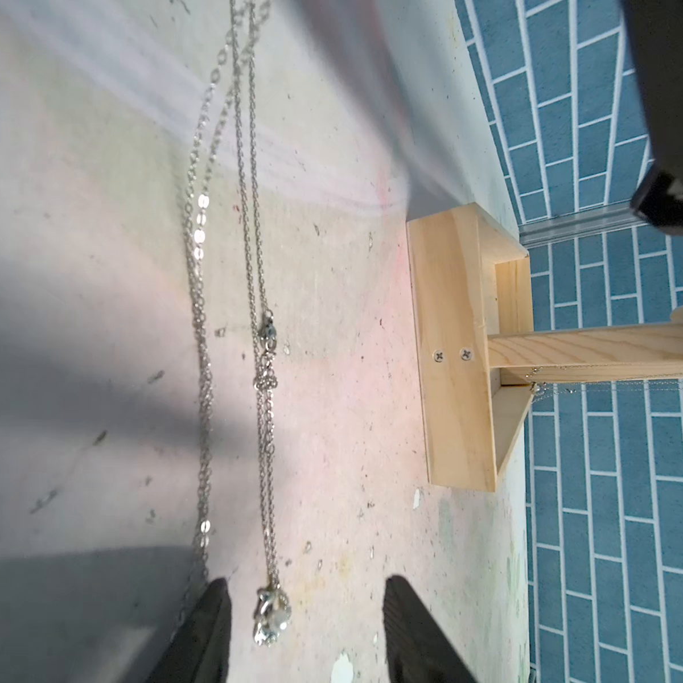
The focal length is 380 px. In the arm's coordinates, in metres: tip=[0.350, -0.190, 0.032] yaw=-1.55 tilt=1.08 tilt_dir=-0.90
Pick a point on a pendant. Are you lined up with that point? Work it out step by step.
Pendant: at (272, 610)
Spot straight below the gripper: (243, 563)
Error right in the image ≈ 0.013 m
Error up in the image ≈ -0.016 m
Image right, in the arm's axes = (cos(yaw), sin(yaw)) = (cos(-1.55), sin(-1.55)) = (0.021, -1.000)
Image up, in the arm's axes = (-sin(yaw), cos(yaw)) = (1.000, 0.021)
Move = error right × image right + error up × image up = 0.013 × (0.021, -1.000) + (-0.016) × (1.000, 0.021) = (-0.016, -0.013) m
Target = tip + move = (0.350, -0.190) + (-0.016, -0.013) = (0.334, -0.203) m
Distance to move = √((-0.016)² + (-0.013)²) = 0.021 m
Lined up (within 0.02 m)? 0.021 ≥ 0.02, so no
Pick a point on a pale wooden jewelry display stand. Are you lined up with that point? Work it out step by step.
Pale wooden jewelry display stand: at (485, 359)
Spot straight below the gripper: (243, 563)
Error right in the image ≈ 0.146 m
Error up in the image ≈ 0.063 m
Image right, in the arm's axes = (cos(yaw), sin(yaw)) = (cos(-1.55), sin(-1.55)) = (0.021, -1.000)
Image up, in the arm's axes = (-sin(yaw), cos(yaw)) = (1.000, 0.021)
Move = error right × image right + error up × image up = 0.146 × (0.021, -1.000) + 0.063 × (1.000, 0.021) = (0.066, -0.145) m
Target = tip + move = (0.350, -0.190) + (0.066, -0.145) = (0.416, -0.335) m
Distance to move = √(0.066² + (-0.145)²) = 0.159 m
Lined up (within 0.02 m)? 0.159 ≥ 0.02, so no
